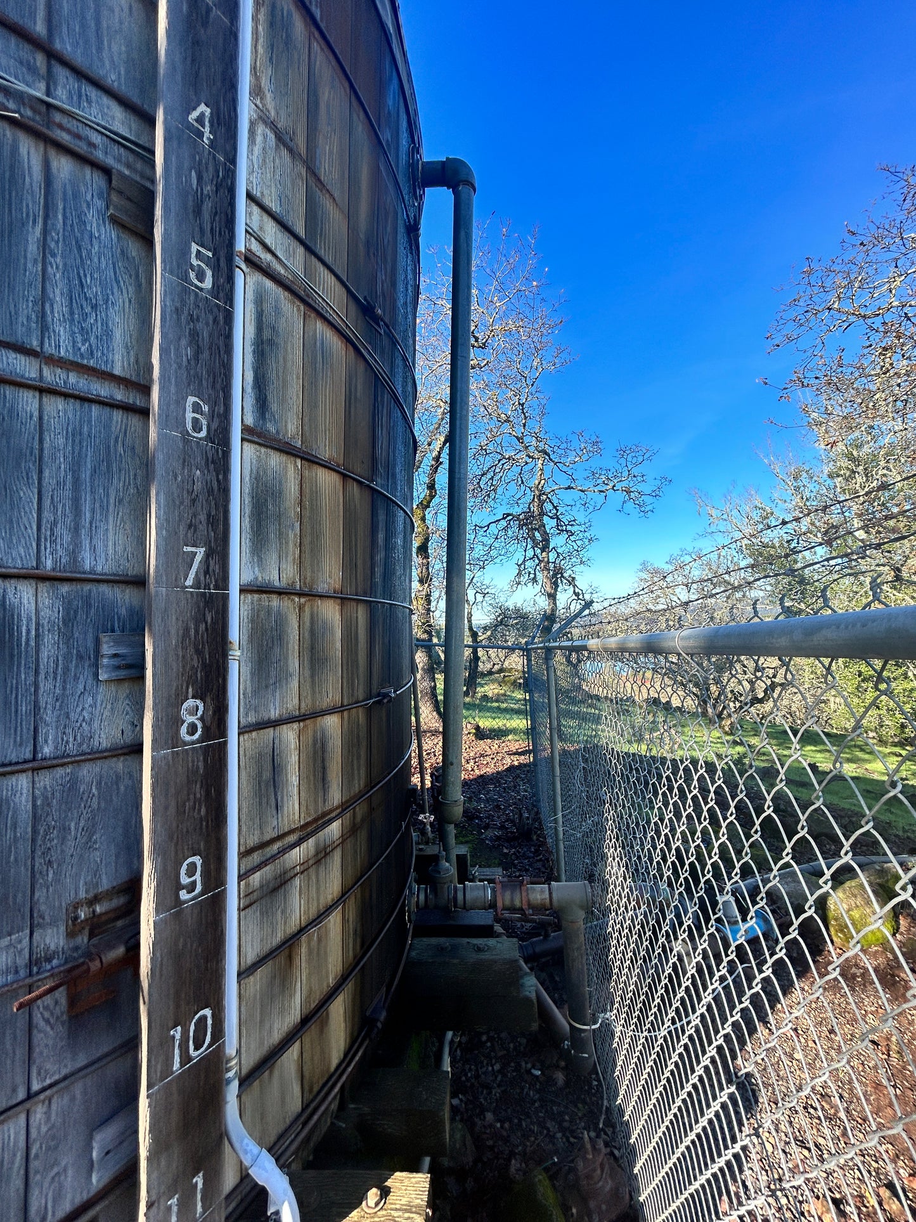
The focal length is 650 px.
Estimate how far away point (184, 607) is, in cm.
127.6
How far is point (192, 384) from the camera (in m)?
1.29
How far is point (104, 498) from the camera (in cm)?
126.9
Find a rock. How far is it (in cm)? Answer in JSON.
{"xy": [863, 908], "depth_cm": 287.1}
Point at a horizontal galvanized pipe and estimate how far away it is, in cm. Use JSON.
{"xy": [511, 897], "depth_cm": 238.1}
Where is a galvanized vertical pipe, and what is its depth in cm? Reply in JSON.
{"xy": [459, 479], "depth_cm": 288.7}
